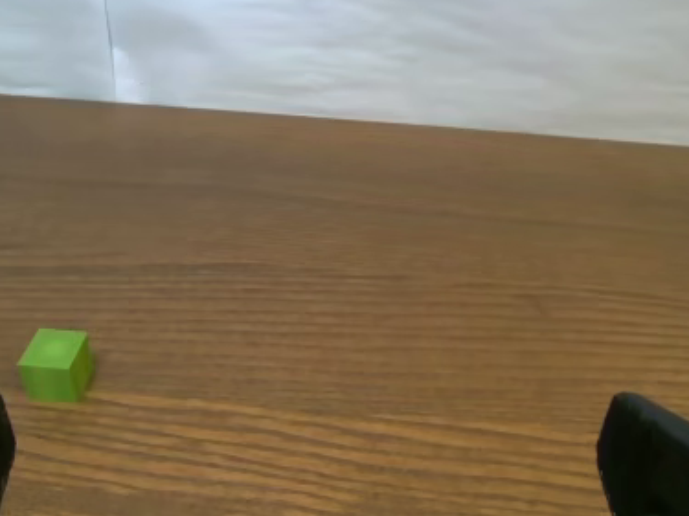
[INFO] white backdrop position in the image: 454,13
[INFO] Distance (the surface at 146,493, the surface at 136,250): 19.4 centimetres
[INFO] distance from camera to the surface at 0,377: 31.2 centimetres
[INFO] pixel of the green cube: 56,364
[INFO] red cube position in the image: not in the image
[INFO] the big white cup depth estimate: big white cup not visible
